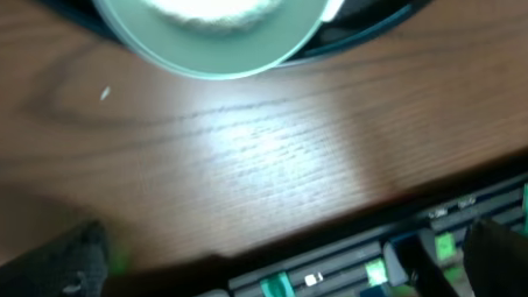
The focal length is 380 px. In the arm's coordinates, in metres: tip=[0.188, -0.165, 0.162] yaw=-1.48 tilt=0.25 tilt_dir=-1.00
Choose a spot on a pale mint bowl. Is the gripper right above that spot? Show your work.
Pale mint bowl: at (234, 56)
Where the gripper would land: (231, 70)
Offset right in the picture ≈ 0.000 m
Offset up in the picture ≈ 0.016 m
Picture right, in the arm's axes = (cos(yaw), sin(yaw)) = (cos(-1.48), sin(-1.48)) = (0.091, -0.996)
Picture up, in the arm's axes = (-sin(yaw), cos(yaw)) = (0.996, 0.091)
Move = offset right · picture right + offset up · picture up = 0.000 · (0.091, -0.996) + 0.016 · (0.996, 0.091) = (0.016, 0.001) m
Goal = tip + move = (0.188, -0.165) + (0.016, 0.001) = (0.204, -0.164) m
Length of the move = √(0.016² + 0.001²) = 0.016 m
Lined up (within 0.02 m)? 0.016 < 0.02, so yes
